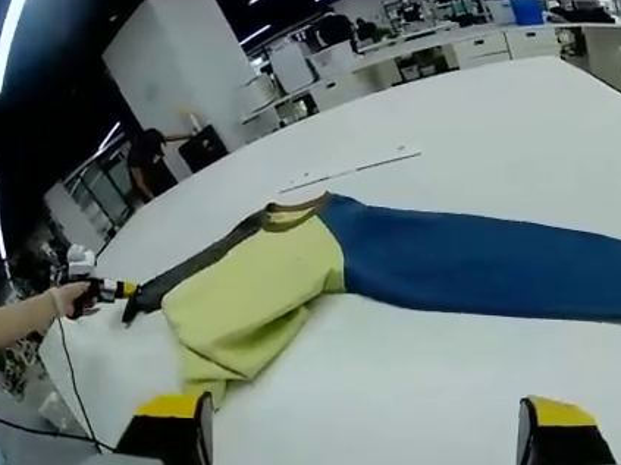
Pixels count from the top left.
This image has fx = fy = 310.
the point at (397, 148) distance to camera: 54 cm
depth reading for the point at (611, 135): 27 cm
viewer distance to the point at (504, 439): 13 cm
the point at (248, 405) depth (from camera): 26 cm
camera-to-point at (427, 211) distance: 35 cm
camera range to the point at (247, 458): 21 cm
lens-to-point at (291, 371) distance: 27 cm
